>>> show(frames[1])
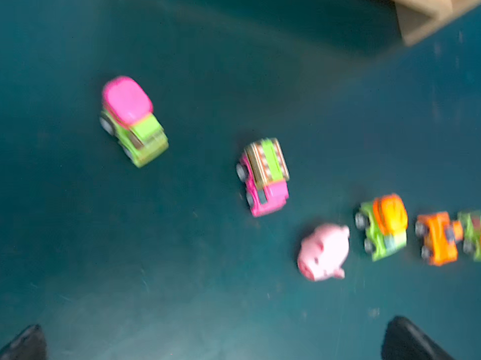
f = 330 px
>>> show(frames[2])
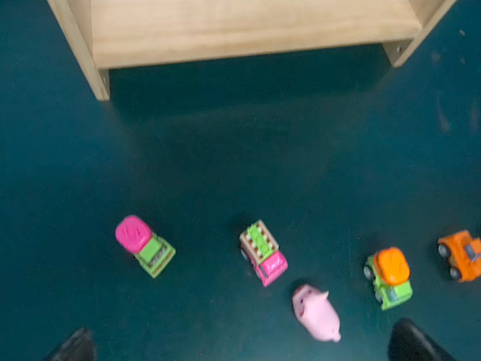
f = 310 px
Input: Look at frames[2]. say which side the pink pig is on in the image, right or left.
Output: right
